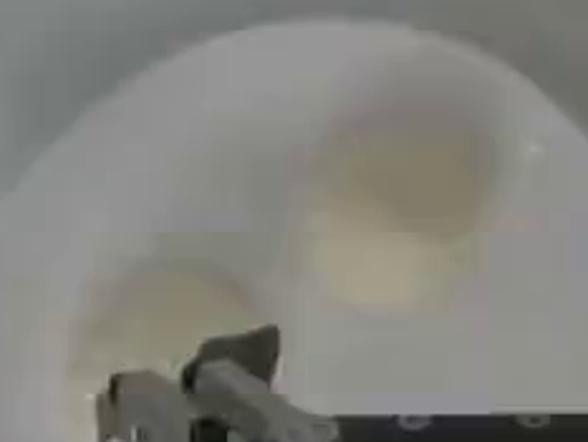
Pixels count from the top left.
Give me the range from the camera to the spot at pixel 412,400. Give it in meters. 0.38
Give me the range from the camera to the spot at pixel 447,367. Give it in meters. 0.38
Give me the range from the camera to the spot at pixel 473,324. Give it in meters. 0.38
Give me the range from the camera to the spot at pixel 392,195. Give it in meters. 0.36
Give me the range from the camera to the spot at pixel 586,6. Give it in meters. 0.37
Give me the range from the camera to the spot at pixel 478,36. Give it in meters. 0.37
